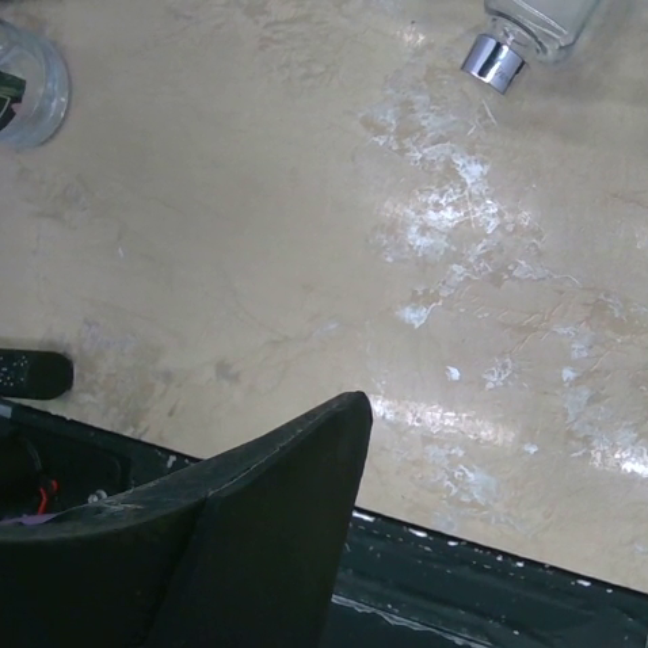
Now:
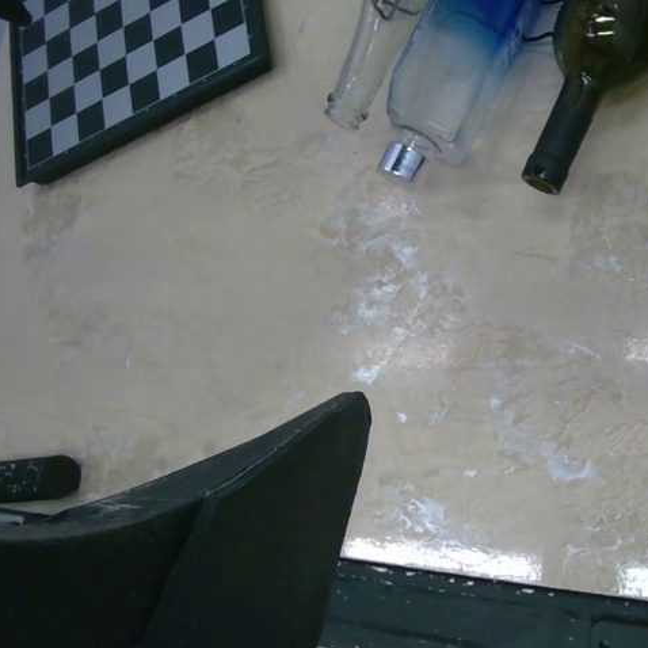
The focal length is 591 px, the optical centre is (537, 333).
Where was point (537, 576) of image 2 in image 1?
[595, 569]
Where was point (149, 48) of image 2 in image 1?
out of view
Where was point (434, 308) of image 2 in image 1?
[503, 248]
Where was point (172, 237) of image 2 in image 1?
[170, 100]
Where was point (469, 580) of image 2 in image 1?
[519, 561]
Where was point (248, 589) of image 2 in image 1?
on the gripper
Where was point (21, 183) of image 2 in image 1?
out of view
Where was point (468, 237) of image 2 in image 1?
[555, 165]
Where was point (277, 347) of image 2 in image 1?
[304, 264]
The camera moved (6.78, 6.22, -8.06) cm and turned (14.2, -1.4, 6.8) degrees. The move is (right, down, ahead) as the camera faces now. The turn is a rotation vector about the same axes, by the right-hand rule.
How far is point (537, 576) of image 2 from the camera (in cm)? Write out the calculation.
Match in image 1: (595, 569)
Lens distortion: small
Without the rotation = (595, 569) rotated by (-14.2, 1.4, -6.8) degrees = (660, 751)
Shift in y = 751 - 576 = 175 px
Pixels from centre = 751 - 333 = 418 px
Depth = (focal length * move down - pixels from centre * move ahead) / shift = (591 * 6.22 - 418 * (-8.06)) / 175 = (3676.02 - (-3369.08)) / 175 = 7045.1 / 175 = 40.3 cm
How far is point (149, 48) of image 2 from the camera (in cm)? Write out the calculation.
Match in image 1: out of view, so can't triangulate
Estimated depth: about 58.2 cm
